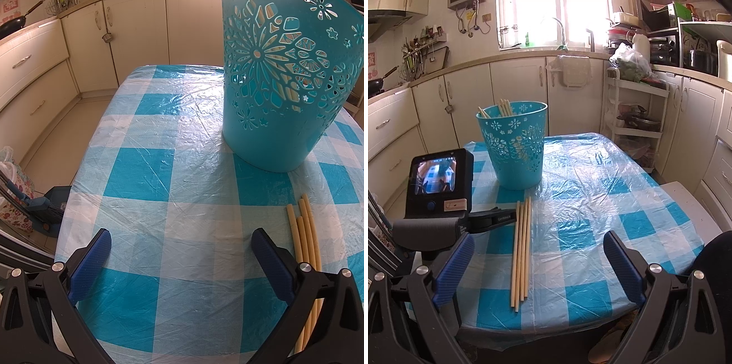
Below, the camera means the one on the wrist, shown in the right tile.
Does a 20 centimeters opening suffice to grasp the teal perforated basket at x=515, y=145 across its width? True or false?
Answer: True
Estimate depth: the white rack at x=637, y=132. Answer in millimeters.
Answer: 855
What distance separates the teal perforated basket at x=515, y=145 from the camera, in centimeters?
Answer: 28.5
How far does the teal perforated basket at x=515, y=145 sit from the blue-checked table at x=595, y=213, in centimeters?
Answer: 18.0
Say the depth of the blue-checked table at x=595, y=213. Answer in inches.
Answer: 11.4
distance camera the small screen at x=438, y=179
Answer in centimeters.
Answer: 17.2
